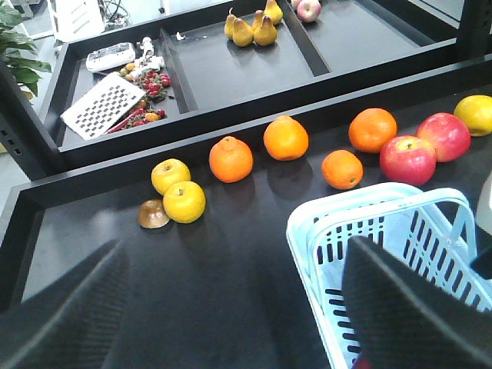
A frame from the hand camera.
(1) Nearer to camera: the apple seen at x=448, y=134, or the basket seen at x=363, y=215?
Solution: basket
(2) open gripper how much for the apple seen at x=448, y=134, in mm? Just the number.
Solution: 89
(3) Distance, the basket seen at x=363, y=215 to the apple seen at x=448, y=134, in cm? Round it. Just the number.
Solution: 40
